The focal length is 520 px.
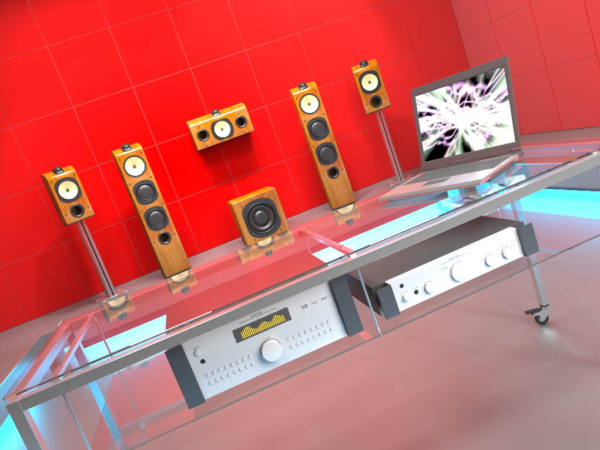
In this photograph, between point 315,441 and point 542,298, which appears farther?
point 542,298

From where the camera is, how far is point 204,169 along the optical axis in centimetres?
451

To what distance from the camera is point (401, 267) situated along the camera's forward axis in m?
1.31

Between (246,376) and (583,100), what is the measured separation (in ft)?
12.0

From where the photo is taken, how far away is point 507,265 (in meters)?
1.34

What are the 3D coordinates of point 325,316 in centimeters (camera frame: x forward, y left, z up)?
(121, -6, -21)

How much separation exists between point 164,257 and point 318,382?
2.18 meters

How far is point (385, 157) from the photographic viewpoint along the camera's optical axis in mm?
4883

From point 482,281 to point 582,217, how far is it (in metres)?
1.93

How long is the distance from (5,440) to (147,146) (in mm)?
2469

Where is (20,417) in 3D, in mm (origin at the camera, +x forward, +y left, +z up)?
(1034, 554, -381)

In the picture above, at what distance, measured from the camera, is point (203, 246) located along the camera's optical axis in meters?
4.57

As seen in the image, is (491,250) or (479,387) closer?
(491,250)

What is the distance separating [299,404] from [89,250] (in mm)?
2496

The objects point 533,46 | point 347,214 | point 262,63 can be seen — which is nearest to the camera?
point 347,214

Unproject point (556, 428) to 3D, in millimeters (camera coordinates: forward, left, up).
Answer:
(1407, -692, -549)

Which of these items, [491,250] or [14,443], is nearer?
[491,250]

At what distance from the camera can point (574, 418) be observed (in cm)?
142

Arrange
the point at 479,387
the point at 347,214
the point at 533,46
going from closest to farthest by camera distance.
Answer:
the point at 347,214, the point at 479,387, the point at 533,46

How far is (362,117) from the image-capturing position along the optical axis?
15.7 ft

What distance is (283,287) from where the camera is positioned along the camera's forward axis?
1.14 metres

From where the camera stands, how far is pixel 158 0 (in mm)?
4288

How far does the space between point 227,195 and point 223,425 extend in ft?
9.04
